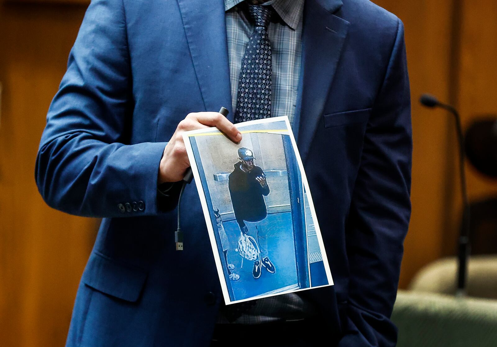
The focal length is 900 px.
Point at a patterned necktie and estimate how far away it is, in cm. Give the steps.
Location: (254, 99)
Opposite edges: (232, 321), (259, 5)
Size in pixels = √((259 - 232)² + (321 - 5)²) = 317 px
Physical size ≈ 48.1 cm
Distance = focal length × physical size / size in pixels = 900 × 48.1 / 317 = 136.6 cm
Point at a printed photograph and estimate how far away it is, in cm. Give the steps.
Location: (258, 210)
Opposite edges: (237, 124), (284, 293)
Size in pixels = √((284 - 237)² + (293 - 124)²) = 175 px
Physical size ≈ 23.7 cm
Distance = focal length × physical size / size in pixels = 900 × 23.7 / 175 = 121.9 cm
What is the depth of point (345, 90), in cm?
143.9
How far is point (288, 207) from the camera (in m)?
1.228
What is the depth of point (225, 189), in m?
1.197
